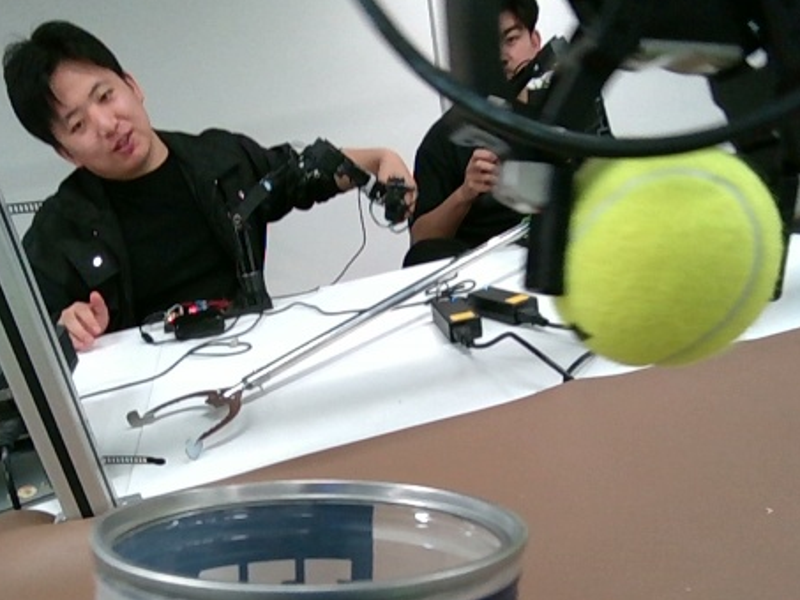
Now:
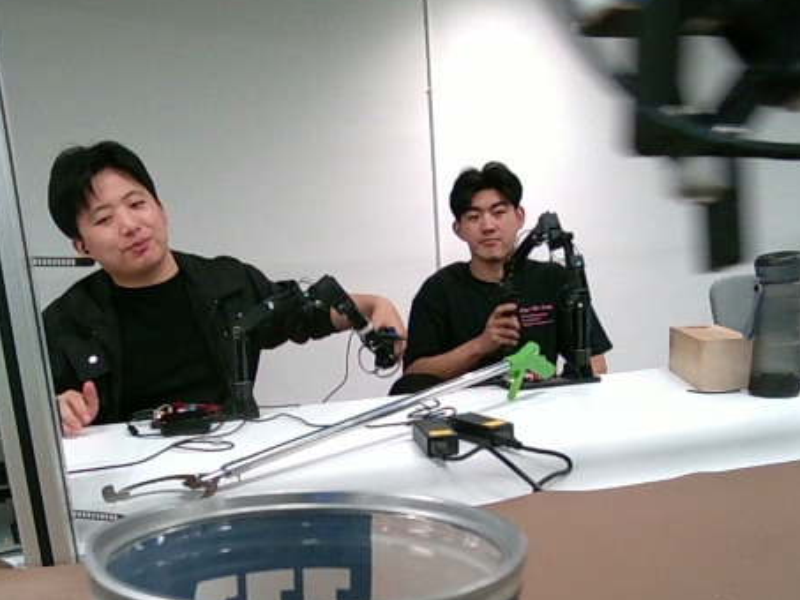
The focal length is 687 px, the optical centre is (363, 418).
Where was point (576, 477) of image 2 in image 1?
[605, 358]
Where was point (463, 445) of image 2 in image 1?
[487, 326]
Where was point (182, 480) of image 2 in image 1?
[205, 397]
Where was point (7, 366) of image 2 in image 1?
[6, 327]
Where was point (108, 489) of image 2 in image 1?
[132, 414]
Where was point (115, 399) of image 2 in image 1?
[127, 300]
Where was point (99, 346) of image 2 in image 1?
[102, 247]
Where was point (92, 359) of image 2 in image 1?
[97, 261]
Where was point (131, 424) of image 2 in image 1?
[144, 330]
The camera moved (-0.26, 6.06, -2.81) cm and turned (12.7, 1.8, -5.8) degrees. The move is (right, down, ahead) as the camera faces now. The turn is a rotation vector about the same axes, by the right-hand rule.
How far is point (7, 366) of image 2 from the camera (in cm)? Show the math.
Same point in image 1: (6, 327)
Lens distortion: small
With the camera's turn undone = (6, 327) rotated by (-12.7, -1.8, 5.8) degrees = (-15, 442)
Disparity in y = 442 - 366 = 76 px
Pixels from centre = 442 - 418 = 24 px
Depth = (focal length · move down - pixels from centre · move ahead) / disparity = (687 · 6.06 - 24 · (-2.81)) / 76 = (4163.22 - (-67.44)) / 76 = 4230.66 / 76 = 55.7 cm
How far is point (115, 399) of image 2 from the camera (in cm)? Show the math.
Same point in image 1: (127, 300)
Lens distortion: small
With the camera's turn undone = (127, 300) rotated by (-12.7, -1.8, 5.8) degrees = (112, 429)
Disparity in y = 429 - 399 = 30 px
Pixels from centre = 429 - 418 = 11 px
Depth = (focal length · move down - pixels from centre · move ahead) / disparity = (687 · 6.06 - 11 · (-2.81)) / 30 = (4163.22 - (-30.91)) / 30 = 4194.13 / 30 = 139.8 cm
